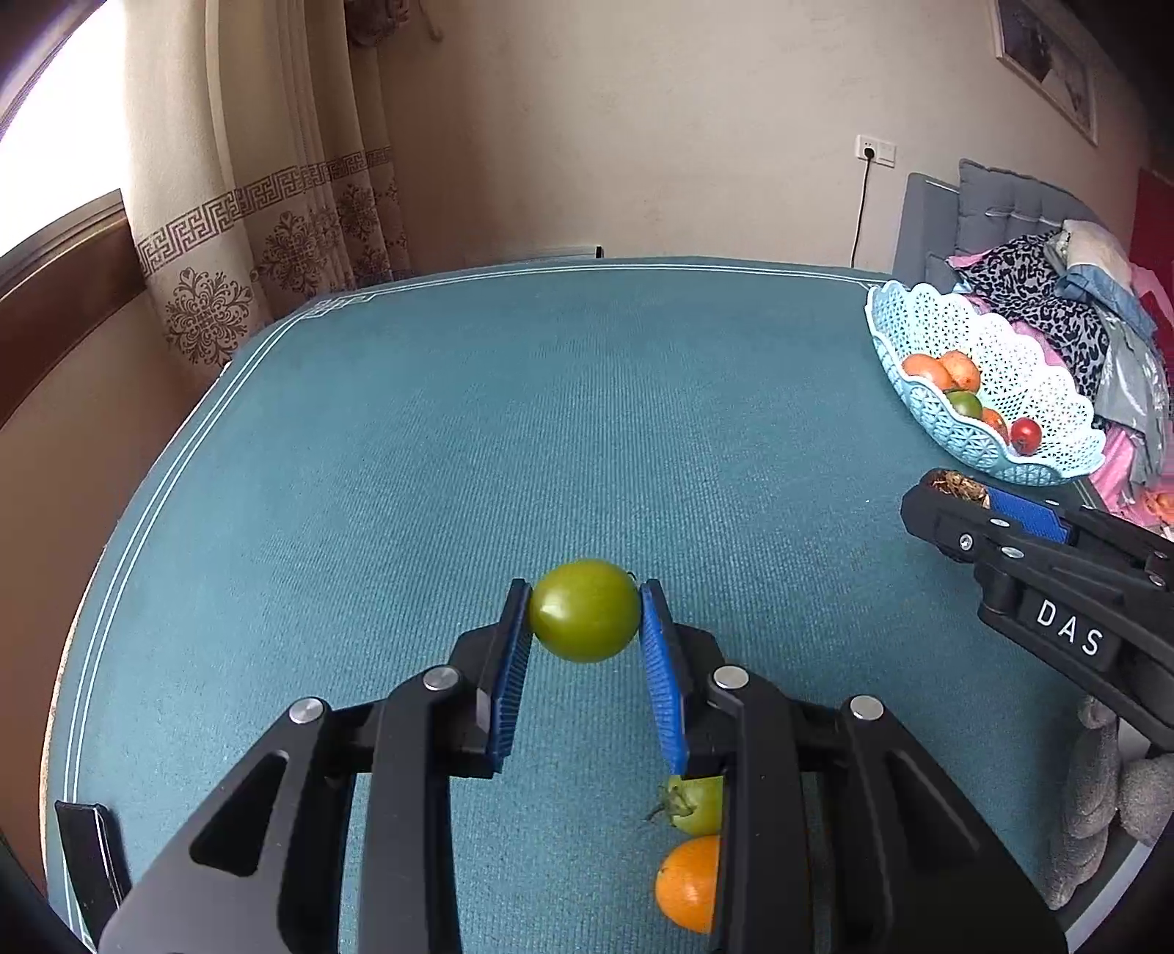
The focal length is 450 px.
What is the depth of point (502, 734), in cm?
7.0
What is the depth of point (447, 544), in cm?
20.0
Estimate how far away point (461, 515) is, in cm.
21.2
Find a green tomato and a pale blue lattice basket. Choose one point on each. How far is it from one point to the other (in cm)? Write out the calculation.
Green tomato: at (585, 607), depth ≈ 10.6 cm
Pale blue lattice basket: at (907, 323), depth ≈ 28.2 cm
Gap in the image plane ≈ 31.0 cm
Depth gap = 28.2 − 10.6 = 17.6 cm
Total distance = √(gap in the image plane² + depth gap²) = √(31.0² + 17.6²) = 35.6 cm
